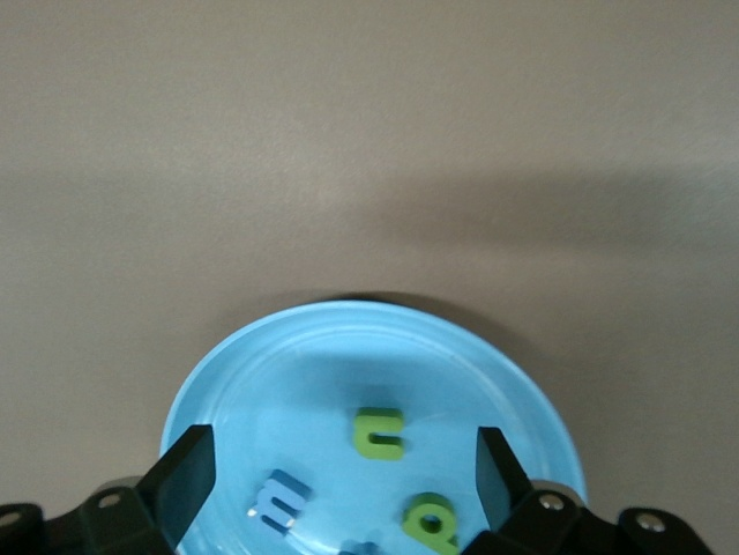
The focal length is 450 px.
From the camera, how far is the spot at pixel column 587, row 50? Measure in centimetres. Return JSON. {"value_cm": 18.0}
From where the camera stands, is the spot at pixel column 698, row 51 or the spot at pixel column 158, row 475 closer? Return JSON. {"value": "spot at pixel column 158, row 475"}
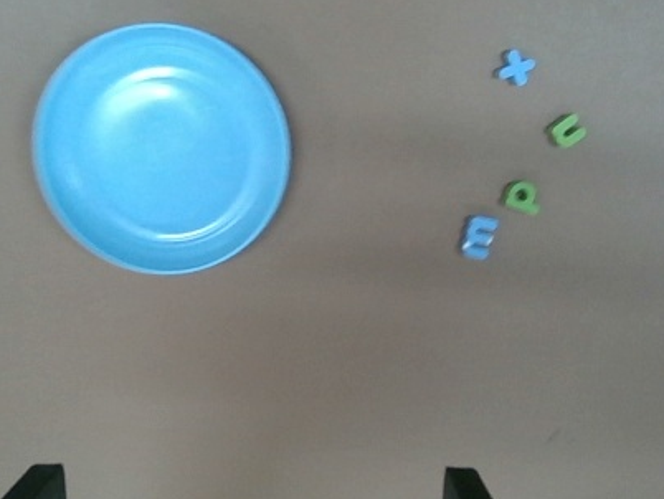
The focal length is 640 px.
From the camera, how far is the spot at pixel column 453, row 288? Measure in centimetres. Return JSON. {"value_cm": 59.5}
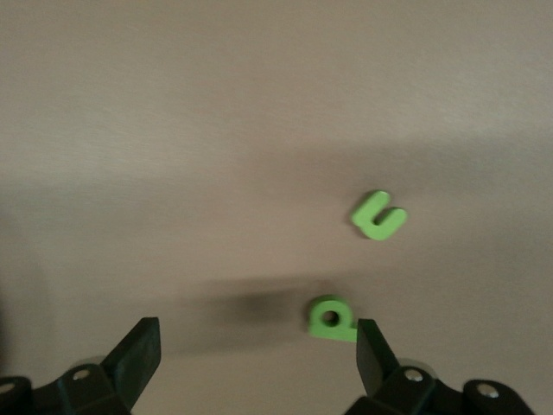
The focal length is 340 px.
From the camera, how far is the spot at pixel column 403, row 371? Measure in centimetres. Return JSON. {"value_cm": 10.7}
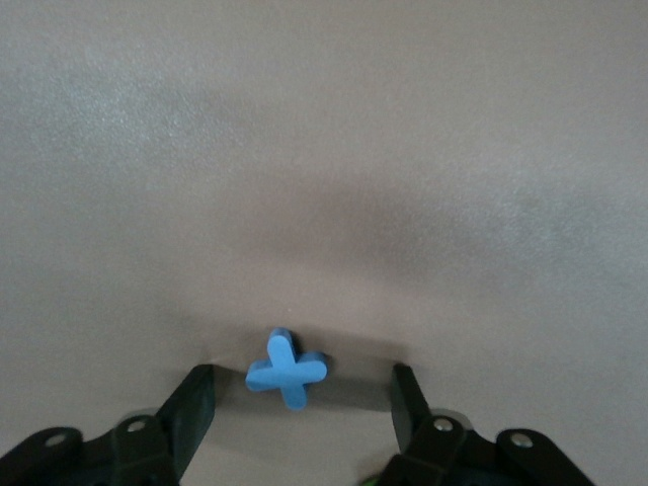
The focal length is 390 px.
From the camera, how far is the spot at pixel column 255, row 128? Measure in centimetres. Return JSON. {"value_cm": 13.3}
